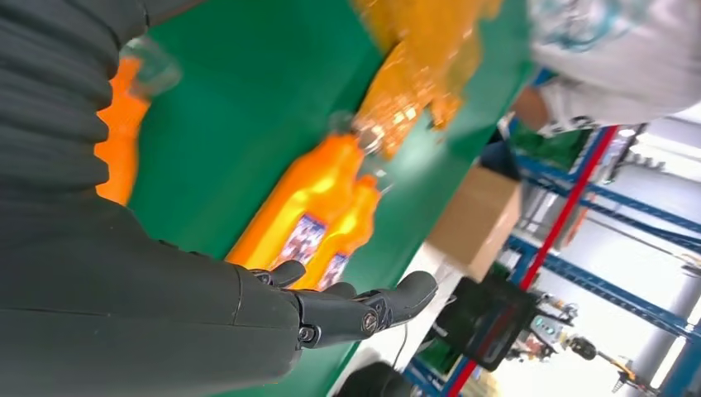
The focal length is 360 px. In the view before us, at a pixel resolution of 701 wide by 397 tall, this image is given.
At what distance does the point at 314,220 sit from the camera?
370 millimetres

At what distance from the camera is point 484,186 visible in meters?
0.796

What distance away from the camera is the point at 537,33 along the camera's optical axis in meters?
0.735

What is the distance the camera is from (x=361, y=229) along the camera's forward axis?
0.441m

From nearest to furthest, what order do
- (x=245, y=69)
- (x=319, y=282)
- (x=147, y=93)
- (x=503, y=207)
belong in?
(x=147, y=93) → (x=245, y=69) → (x=319, y=282) → (x=503, y=207)

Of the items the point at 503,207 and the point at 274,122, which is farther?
the point at 503,207

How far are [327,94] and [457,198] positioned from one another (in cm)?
51.4

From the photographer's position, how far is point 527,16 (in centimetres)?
69.6

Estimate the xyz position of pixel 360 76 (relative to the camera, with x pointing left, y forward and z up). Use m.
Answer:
(-0.012, 0.413, 0.147)

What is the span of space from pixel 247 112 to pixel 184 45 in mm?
77

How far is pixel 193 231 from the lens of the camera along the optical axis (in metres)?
0.335

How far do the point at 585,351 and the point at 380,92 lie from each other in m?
4.620

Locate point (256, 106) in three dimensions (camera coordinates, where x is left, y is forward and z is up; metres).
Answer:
(0.086, 0.328, 0.089)

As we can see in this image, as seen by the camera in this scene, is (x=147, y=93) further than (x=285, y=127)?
No

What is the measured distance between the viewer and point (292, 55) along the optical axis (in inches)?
13.10

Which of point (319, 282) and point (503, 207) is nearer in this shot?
point (319, 282)

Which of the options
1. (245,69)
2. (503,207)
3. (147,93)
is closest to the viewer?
(147,93)

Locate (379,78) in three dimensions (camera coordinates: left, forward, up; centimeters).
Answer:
(-3.6, 42.7, 15.0)

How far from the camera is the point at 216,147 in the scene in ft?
1.035

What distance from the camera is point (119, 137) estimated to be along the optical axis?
0.209m

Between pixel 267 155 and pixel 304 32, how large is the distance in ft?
0.401

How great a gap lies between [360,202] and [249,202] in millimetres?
133

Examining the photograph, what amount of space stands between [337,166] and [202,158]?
0.435ft
